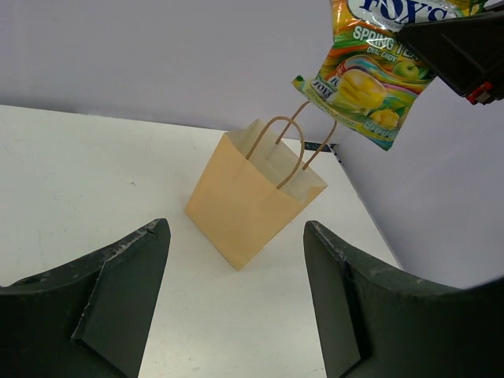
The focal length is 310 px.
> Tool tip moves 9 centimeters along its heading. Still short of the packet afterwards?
Yes
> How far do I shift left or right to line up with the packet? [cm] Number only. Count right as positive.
12
